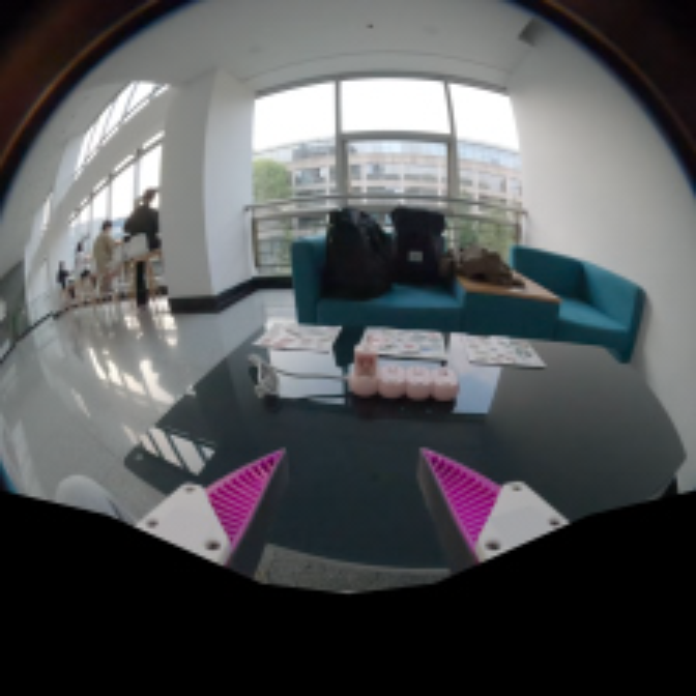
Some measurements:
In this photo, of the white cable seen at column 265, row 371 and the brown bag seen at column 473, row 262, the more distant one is the brown bag.
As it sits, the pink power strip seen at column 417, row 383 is 3.4 centimeters tall.
